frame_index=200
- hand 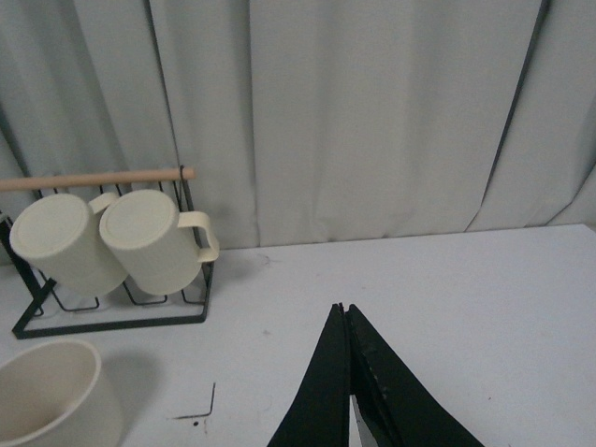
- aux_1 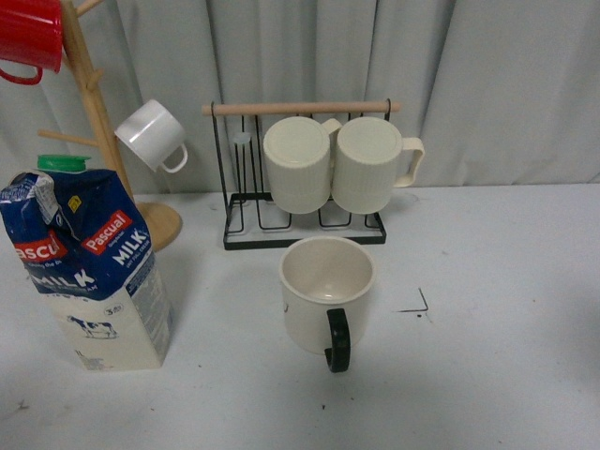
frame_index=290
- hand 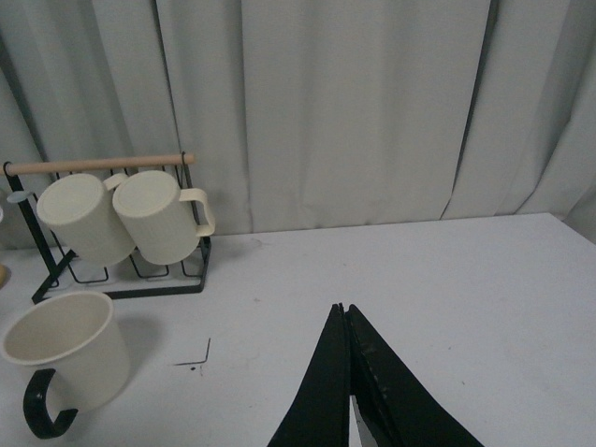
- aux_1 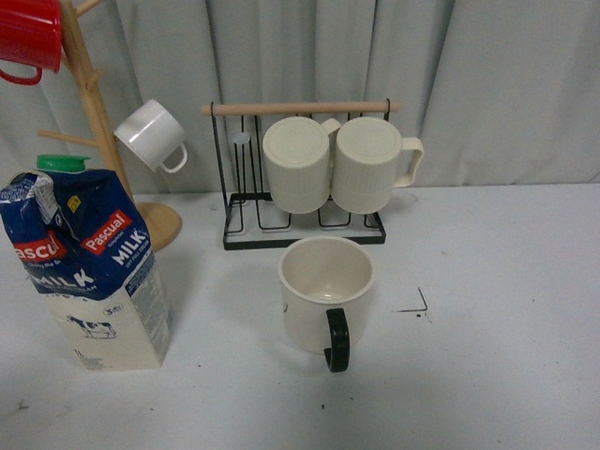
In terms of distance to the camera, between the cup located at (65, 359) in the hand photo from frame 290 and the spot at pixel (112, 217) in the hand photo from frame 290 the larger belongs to the spot at pixel (112, 217) in the hand photo from frame 290.
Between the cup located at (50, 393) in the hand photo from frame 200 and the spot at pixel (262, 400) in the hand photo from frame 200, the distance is 19.9 centimeters.
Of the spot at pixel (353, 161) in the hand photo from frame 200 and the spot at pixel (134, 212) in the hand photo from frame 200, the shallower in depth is the spot at pixel (134, 212) in the hand photo from frame 200.
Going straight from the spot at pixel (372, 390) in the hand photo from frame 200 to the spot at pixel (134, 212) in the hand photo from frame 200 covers 35.1 centimeters.
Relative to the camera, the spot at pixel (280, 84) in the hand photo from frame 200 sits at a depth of 41.6 centimeters.
